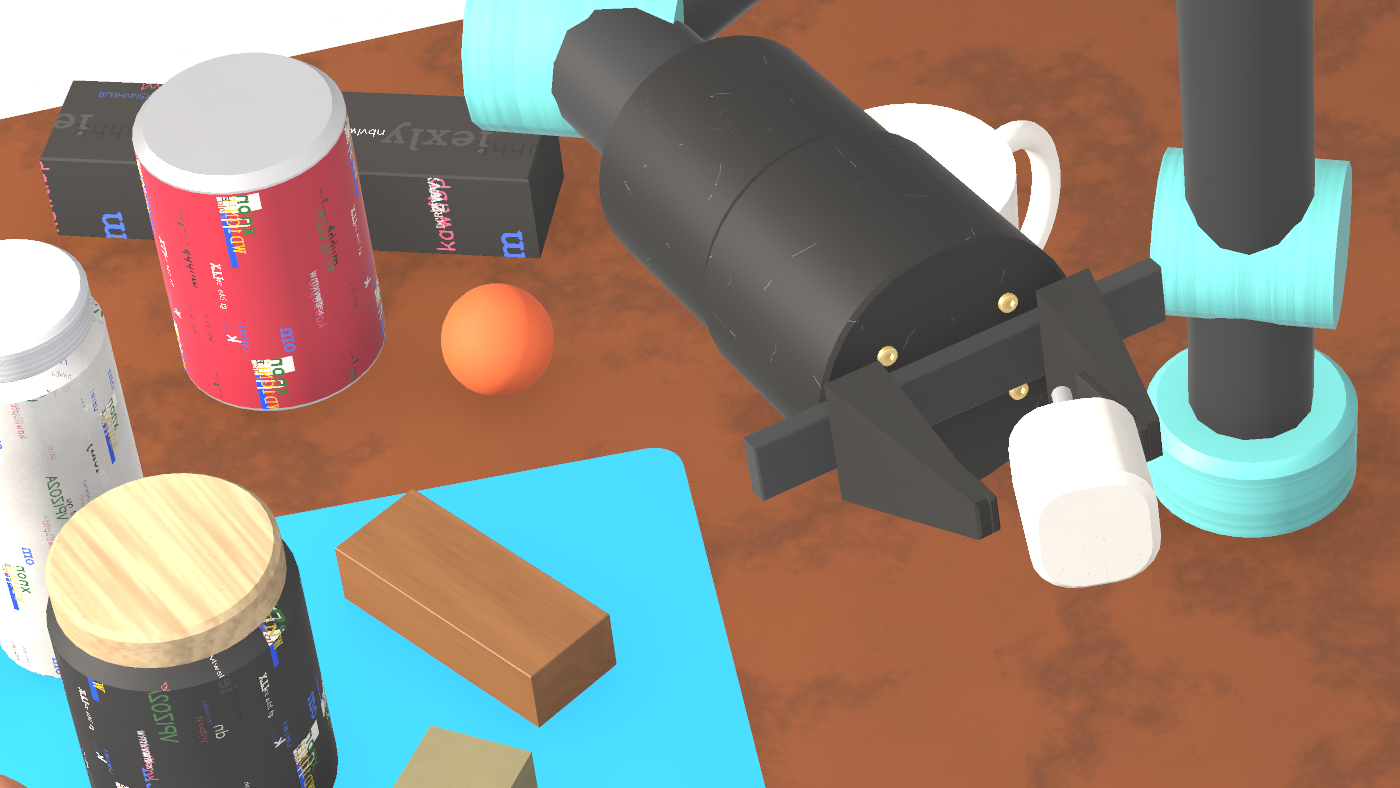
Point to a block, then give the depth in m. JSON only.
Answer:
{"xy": [476, 607], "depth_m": 1.405}

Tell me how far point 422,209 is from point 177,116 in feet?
0.400

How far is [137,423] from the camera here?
152.2cm

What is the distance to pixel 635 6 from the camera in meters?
1.159

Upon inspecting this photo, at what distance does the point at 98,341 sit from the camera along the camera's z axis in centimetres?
135.3

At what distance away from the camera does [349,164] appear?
4.841ft

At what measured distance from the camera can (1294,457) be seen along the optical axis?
55.53 inches

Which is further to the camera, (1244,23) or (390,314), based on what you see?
(390,314)

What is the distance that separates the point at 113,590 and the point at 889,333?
1.204 ft

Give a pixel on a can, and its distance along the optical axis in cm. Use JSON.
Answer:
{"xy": [261, 230], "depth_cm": 145.7}

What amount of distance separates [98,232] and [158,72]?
0.560ft

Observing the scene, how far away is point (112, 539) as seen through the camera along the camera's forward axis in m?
1.322

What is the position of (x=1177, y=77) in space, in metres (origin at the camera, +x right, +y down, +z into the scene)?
(0.180, -0.119, 1.612)

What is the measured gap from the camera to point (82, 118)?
1.589m

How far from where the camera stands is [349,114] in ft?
5.173

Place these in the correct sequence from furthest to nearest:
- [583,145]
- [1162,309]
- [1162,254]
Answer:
[583,145] > [1162,254] > [1162,309]

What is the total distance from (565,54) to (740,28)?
1.645 ft

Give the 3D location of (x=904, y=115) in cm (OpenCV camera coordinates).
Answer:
(7.0, -9.5, 145.7)

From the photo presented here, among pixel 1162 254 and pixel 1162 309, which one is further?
pixel 1162 254
